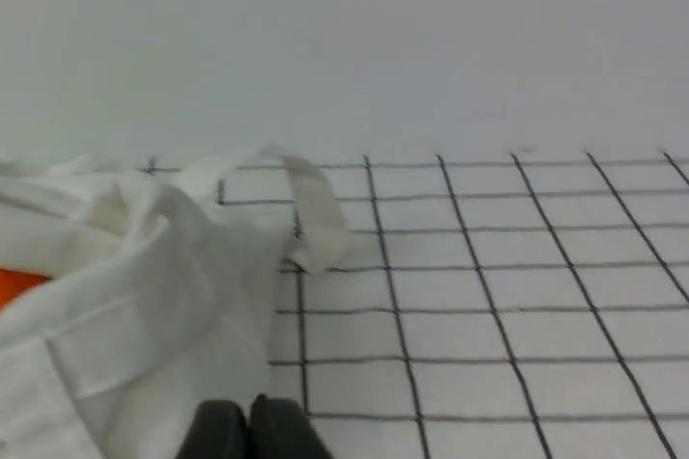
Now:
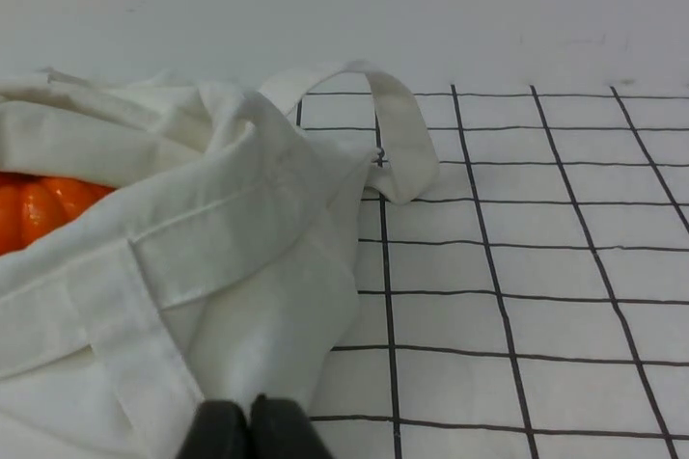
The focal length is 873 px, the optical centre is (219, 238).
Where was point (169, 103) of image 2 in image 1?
[90, 192]
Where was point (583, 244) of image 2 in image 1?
[485, 307]
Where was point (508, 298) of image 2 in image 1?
[415, 363]
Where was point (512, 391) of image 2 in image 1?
[419, 453]
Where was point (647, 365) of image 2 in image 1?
[543, 422]
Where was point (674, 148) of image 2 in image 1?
[570, 211]
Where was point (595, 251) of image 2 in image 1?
[497, 313]
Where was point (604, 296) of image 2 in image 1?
[504, 357]
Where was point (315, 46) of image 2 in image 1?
[231, 122]
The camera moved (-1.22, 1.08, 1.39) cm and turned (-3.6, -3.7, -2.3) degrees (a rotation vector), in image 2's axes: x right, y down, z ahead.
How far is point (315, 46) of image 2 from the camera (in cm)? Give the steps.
Same point in image 1: (231, 122)
Lens distortion: small
Without the rotation = (231, 122) rotated by (3.6, 3.7, 2.3) degrees = (294, 67)
Shift in x = 294 - 315 = -21 px
Pixels from centre = 294 - 219 = 75 px
Depth = (focal length * move right - pixels from centre * move ahead) / shift = (873 * (-1.22) - 75 * 1.39) / (-21) = (-1065.06 - 104.25) / (-21) = -1169.31 / (-21) = 55.7 cm
